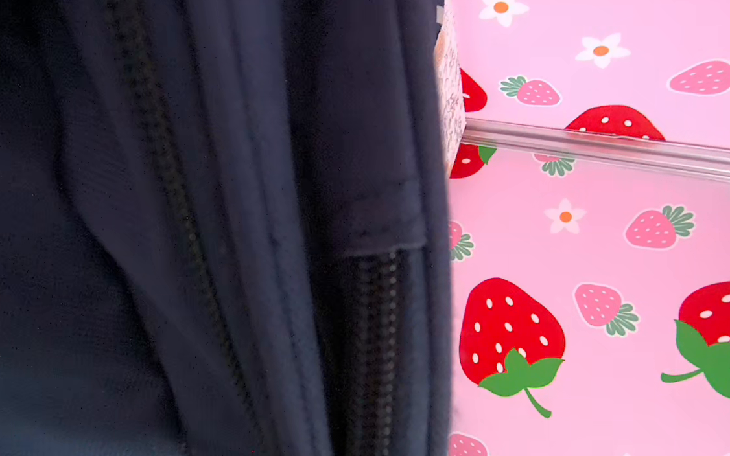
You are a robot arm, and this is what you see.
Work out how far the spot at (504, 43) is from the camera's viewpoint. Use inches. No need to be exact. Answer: 27 in
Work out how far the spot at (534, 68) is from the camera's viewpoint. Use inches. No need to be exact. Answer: 28 in
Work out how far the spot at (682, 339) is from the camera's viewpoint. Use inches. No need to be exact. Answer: 27 in
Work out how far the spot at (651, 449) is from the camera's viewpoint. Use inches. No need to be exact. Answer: 26 in
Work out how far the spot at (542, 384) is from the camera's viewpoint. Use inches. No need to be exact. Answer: 28 in
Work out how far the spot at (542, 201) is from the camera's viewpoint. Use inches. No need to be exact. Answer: 32 in
